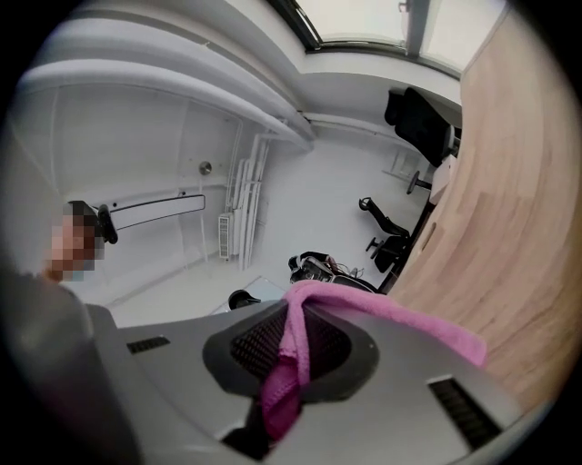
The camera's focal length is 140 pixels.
Query: Measure the surface at (x=244, y=219) to the surface at (x=300, y=218), straight line. No need to be exact.
Result: Best guess: 4 ft.
Query: From the camera's point of view, is the surface at (x=244, y=219) or the surface at (x=262, y=148) farther away?
Result: the surface at (x=244, y=219)
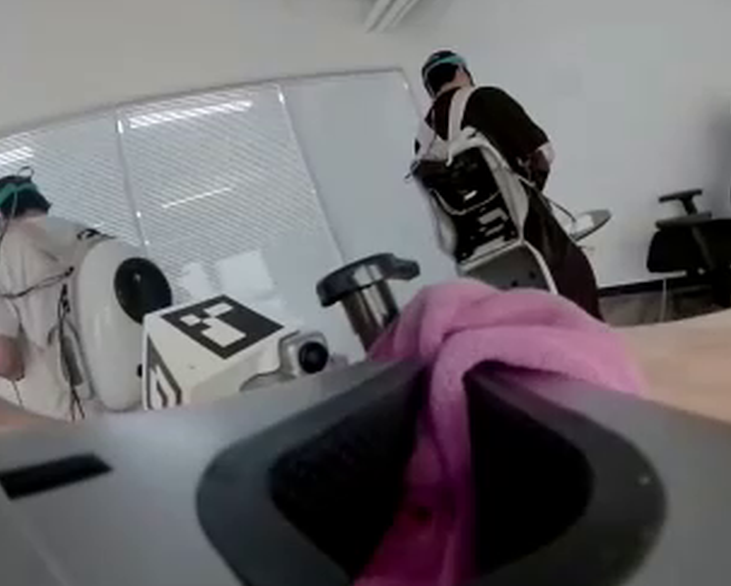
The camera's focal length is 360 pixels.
Query: Measure the surface at (x=606, y=191) to the surface at (x=679, y=13), straight line. No need to be exact.
Result: Best guess: 4 ft.
Query: From the camera's point of view, is the surface at (x=264, y=302) or the surface at (x=679, y=13) farther away?
Result: the surface at (x=264, y=302)
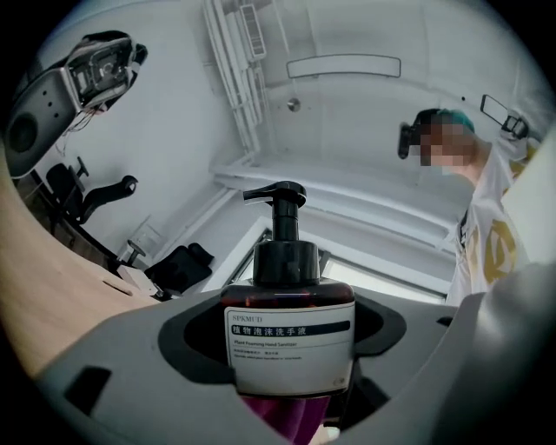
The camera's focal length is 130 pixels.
Query: Measure the surface at (x=368, y=261) to the surface at (x=203, y=127), straight line. No need to be exact.
Result: Best guess: 10 ft.
Query: From the camera's point of view, is the surface at (x=368, y=261) or the surface at (x=338, y=275) farther away?
Result: the surface at (x=338, y=275)
